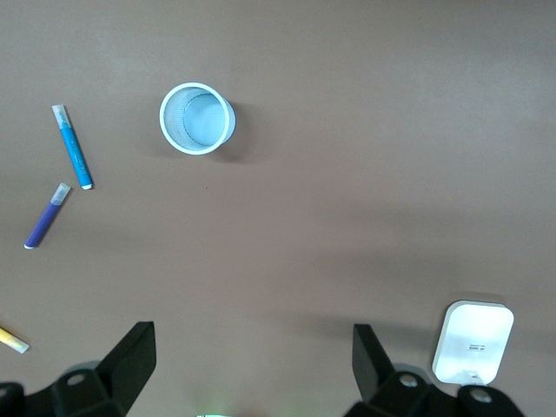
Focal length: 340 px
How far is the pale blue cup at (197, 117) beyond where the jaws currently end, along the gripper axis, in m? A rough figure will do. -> About 0.38 m
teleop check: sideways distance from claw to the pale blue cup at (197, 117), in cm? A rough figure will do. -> 11 cm left
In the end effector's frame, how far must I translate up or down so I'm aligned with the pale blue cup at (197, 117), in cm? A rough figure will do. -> 16 cm up
